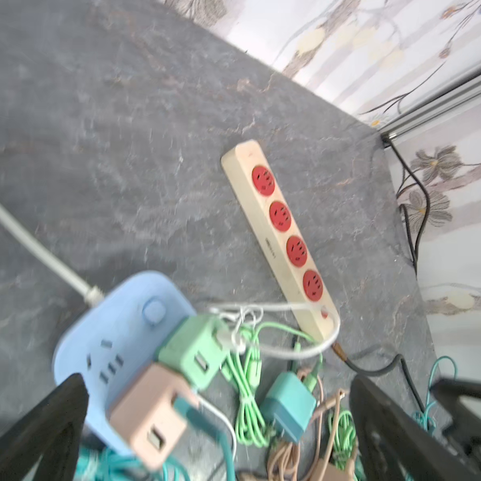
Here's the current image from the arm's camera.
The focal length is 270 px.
Which should a helper touch first if told to work through the objects from right to left in this photo, the blue socket block at (287, 408) or the green adapter at (190, 353)? Format: JSON
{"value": "the blue socket block"}

To make the blue socket block at (287, 408)'s bounding box enclose the green adapter at (190, 353) as well, do you extend it on the left or right side? Format: JSON
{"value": "left"}

Which wording, farther from or closer to, turns 'the green adapter at (190, 353) is ___ the lens than the beige power strip at (244, 162)' into a correct statement? Format: JSON
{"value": "closer to"}

Considering only the beige power strip at (244, 162) and the green adapter at (190, 353), is the beige power strip at (244, 162) in the foreground or the background? Format: JSON
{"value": "the background"}

